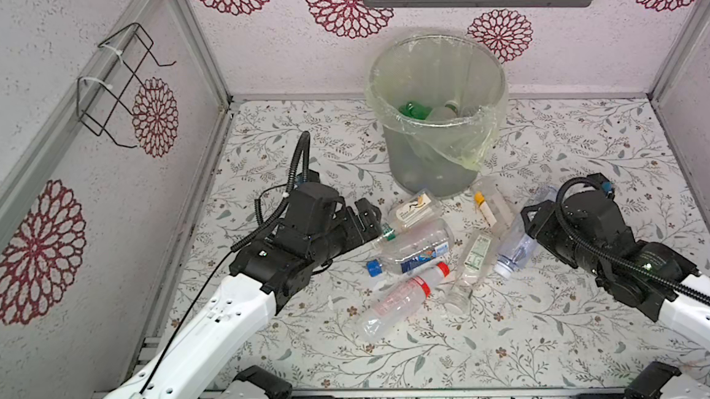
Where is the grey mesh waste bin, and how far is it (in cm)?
(437, 98), 105.6 cm
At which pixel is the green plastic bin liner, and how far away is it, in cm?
(447, 95), 105.4 cm
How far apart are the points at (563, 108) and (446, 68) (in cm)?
40.0
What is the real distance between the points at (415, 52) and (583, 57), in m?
0.499
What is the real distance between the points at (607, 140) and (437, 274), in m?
0.571
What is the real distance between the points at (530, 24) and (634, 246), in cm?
67.1
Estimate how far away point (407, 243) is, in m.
0.947
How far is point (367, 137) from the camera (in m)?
1.150
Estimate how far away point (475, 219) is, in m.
1.002
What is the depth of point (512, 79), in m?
1.256
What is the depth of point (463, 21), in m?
1.115
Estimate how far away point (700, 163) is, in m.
1.112
